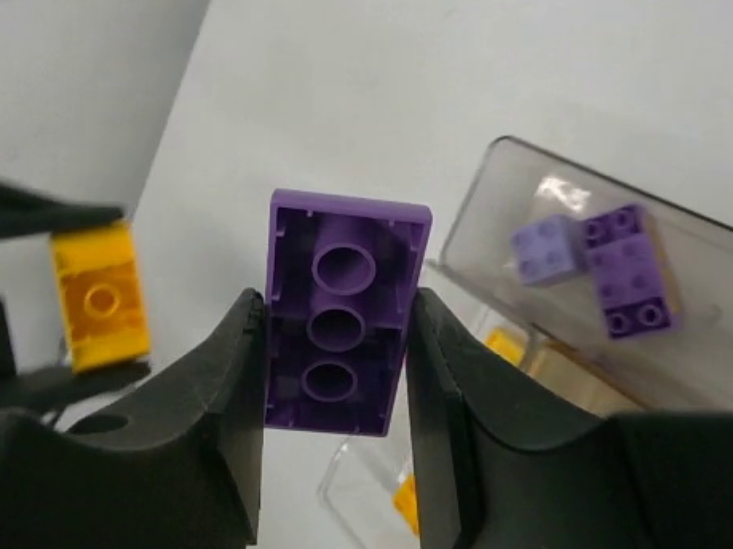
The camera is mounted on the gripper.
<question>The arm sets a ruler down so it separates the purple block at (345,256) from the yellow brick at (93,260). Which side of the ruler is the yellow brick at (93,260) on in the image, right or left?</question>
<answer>Left</answer>
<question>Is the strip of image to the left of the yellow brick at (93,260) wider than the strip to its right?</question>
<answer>No</answer>
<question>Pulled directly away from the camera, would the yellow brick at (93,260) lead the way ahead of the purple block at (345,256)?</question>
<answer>Yes</answer>
